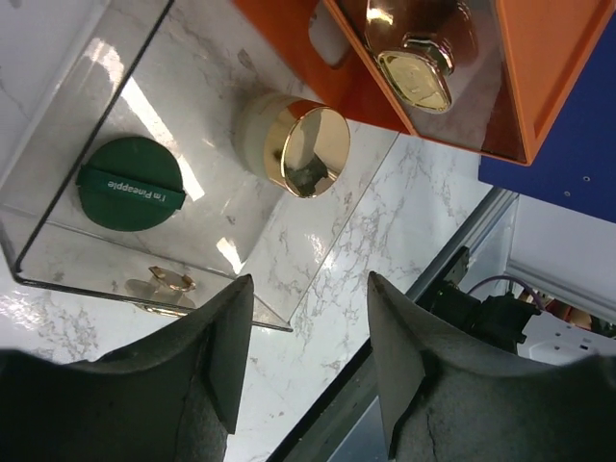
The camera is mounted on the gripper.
1. which one closer to camera, the spot located at (577, 115) or the orange drawer box located at (539, 87)? Return JSON.
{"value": "orange drawer box"}
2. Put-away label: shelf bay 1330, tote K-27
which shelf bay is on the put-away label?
Bay 1330
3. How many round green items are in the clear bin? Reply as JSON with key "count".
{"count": 1}
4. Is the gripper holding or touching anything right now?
No, the black fingers are open with nothing between them.
5. Estimate the real-world distance between the orange drawer box located at (539, 87) and the surface at (329, 150). Report lengths in cm. Return JSON.
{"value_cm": 11.1}
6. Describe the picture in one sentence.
A gripper's black fingers hover over a marbled surface with a clear bin holding a green disc and a shiny gold-topped cylinder, next to an orange box with a gold-coloured item inside.
